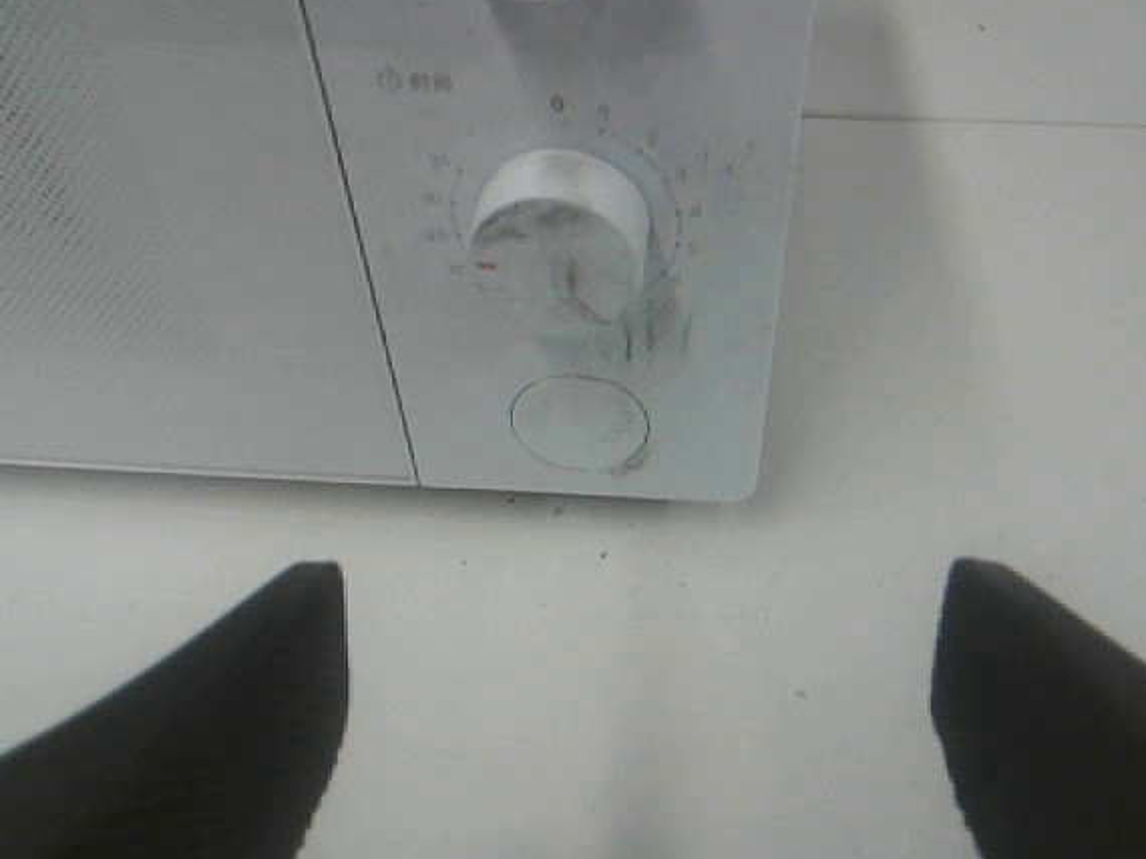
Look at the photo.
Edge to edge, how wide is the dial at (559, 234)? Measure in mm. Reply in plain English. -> Just about 35 mm.
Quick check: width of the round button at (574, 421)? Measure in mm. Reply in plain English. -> Probably around 35 mm.
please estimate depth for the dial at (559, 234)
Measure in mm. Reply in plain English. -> Looks like 196 mm.
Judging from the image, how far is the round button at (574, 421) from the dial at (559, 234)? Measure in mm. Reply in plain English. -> About 73 mm, straight-line.
